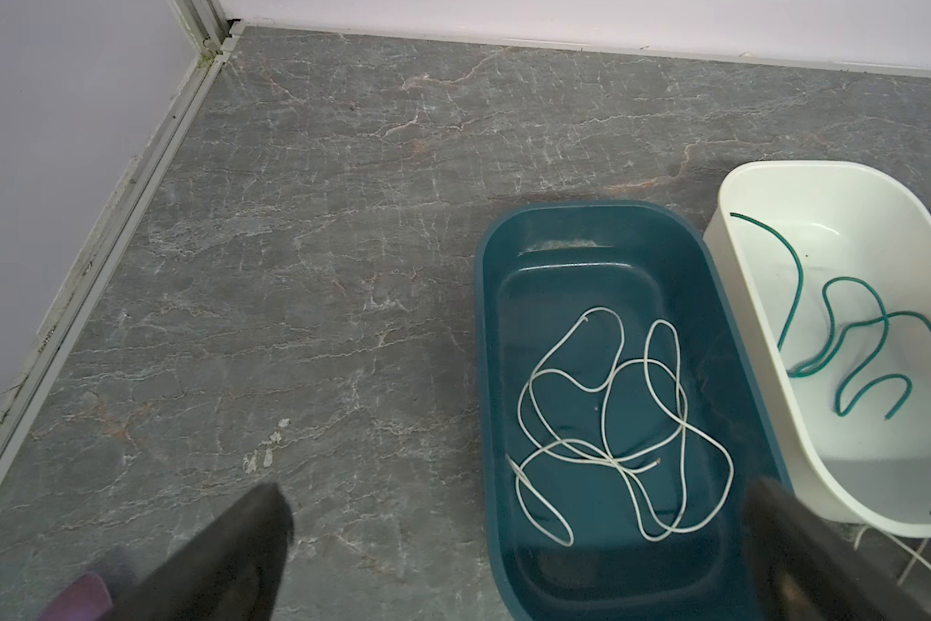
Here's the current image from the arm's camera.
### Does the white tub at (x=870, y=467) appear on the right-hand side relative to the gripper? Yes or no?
yes

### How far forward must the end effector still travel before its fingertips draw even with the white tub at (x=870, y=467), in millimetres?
154 mm

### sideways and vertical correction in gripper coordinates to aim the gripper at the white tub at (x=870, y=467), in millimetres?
right by 253 mm and down by 177 mm

